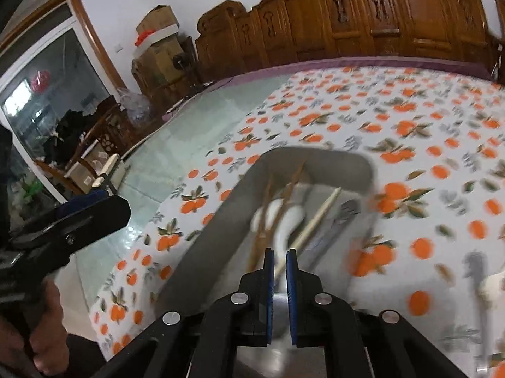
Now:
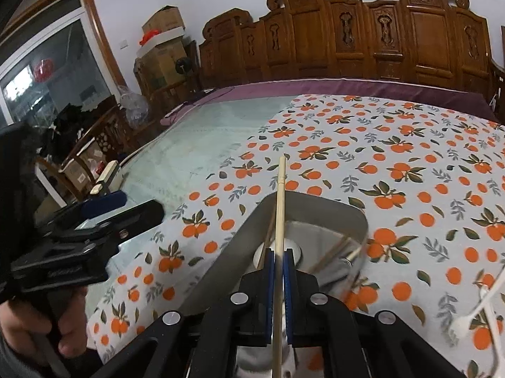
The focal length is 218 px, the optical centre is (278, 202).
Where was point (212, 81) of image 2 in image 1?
[211, 74]
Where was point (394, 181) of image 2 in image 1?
[400, 137]
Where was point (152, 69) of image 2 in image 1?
[150, 67]
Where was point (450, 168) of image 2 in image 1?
[458, 123]
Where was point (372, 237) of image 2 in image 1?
[382, 192]
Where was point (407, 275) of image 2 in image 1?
[427, 231]
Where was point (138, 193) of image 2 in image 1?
[141, 181]
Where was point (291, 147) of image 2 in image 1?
[290, 117]
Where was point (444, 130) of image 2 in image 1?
[447, 91]
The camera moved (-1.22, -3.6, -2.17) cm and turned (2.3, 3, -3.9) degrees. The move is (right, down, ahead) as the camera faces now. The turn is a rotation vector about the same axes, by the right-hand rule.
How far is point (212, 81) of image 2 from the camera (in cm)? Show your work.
Match in image 1: (211, 74)
Lens distortion: too large to triangulate
Depth ≈ 162.1 cm
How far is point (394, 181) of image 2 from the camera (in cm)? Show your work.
Match in image 1: (400, 137)
Lens distortion: too large to triangulate
Depth ≈ 28.8 cm
